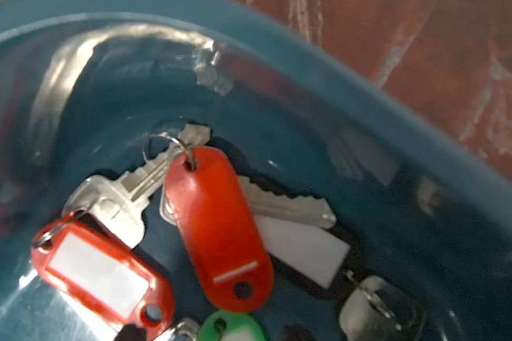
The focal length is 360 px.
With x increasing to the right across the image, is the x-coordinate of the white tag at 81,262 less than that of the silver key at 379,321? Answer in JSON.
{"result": "yes"}

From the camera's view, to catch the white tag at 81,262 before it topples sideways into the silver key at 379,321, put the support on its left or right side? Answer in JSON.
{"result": "right"}

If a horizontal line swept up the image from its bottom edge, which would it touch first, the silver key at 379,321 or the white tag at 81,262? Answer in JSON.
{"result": "the silver key"}

